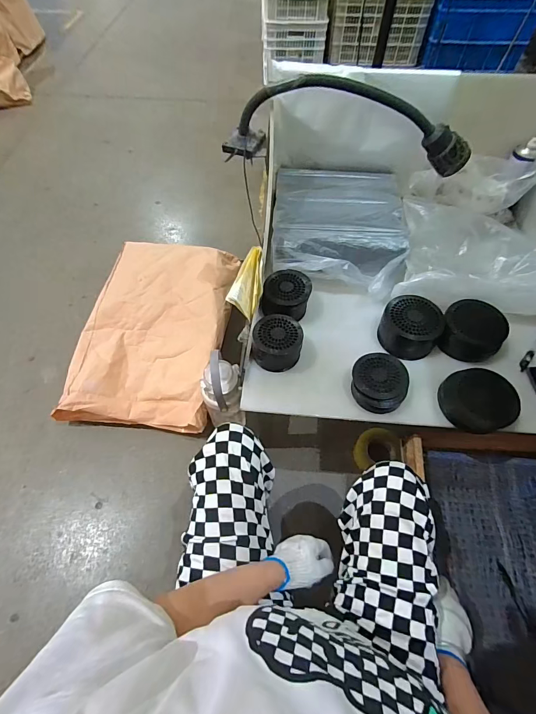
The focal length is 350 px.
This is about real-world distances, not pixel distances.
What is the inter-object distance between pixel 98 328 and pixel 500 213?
3.911 ft

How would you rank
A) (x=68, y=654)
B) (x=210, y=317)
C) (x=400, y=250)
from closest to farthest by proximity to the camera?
(x=68, y=654) → (x=400, y=250) → (x=210, y=317)

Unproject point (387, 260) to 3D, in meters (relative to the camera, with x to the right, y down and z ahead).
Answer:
(0.268, -0.216, 0.795)

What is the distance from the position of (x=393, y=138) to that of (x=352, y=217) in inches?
8.43

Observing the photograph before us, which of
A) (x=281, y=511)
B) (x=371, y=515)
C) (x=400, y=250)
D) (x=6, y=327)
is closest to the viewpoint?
(x=371, y=515)

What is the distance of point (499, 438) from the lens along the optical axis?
69.8 cm

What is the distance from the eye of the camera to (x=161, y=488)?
98.6 centimetres

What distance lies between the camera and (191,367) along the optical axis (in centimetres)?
108.3

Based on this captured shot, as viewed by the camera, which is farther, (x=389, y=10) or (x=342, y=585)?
(x=389, y=10)

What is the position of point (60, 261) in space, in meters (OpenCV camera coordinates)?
(-0.840, -0.388, 1.439)

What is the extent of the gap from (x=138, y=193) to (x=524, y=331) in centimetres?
161.2

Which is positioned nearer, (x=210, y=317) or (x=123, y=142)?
(x=210, y=317)

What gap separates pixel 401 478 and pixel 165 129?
1.977 metres

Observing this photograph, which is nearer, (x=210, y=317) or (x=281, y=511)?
(x=281, y=511)

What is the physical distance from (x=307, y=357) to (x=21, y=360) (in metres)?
1.024

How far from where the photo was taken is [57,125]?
1919mm

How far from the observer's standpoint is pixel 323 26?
1899 millimetres

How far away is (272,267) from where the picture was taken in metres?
0.823

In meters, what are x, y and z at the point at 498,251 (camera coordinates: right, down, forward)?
(0.520, -0.239, 0.801)

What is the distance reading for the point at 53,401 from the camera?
111.3 cm

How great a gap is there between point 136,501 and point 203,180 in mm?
1390

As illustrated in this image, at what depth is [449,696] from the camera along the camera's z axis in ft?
1.487

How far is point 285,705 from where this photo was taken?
212mm
